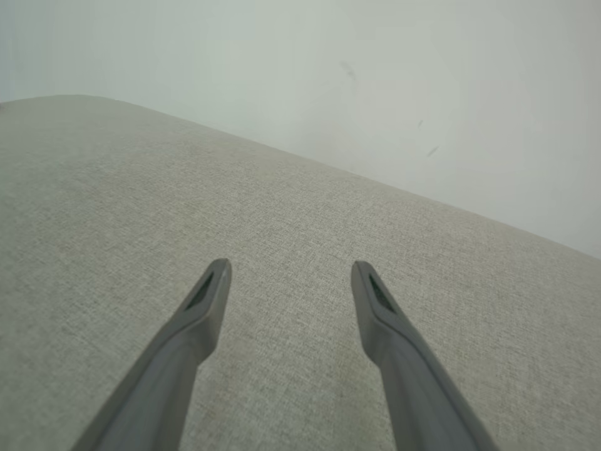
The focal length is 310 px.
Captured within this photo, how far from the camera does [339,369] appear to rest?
135mm

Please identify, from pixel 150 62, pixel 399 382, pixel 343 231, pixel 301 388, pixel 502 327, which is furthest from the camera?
pixel 150 62

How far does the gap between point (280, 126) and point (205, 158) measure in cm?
31.8

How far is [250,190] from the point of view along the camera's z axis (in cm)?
24.2

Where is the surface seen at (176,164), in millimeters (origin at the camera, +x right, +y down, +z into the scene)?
(-106, -52, 261)

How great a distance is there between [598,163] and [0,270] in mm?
598

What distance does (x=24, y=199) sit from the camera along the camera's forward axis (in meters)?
0.20

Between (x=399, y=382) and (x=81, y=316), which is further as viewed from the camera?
(x=81, y=316)

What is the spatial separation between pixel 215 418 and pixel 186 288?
65 mm

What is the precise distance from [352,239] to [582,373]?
0.14m

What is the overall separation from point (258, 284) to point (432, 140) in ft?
1.32

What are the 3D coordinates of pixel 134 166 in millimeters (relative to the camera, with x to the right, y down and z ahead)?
(-136, -48, 248)

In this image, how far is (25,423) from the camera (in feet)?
0.35

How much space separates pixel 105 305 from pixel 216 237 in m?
0.07

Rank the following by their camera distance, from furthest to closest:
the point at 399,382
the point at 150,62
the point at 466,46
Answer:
the point at 150,62 > the point at 466,46 > the point at 399,382

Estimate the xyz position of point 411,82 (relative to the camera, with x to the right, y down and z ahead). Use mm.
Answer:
(159, -204, 440)

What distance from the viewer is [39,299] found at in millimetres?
143

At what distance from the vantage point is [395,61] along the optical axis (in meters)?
0.44

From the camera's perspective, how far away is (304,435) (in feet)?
0.38

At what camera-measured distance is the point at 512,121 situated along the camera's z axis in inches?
16.11

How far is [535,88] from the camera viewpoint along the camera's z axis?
0.38 meters

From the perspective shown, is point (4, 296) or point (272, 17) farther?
point (272, 17)

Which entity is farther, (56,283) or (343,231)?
(343,231)
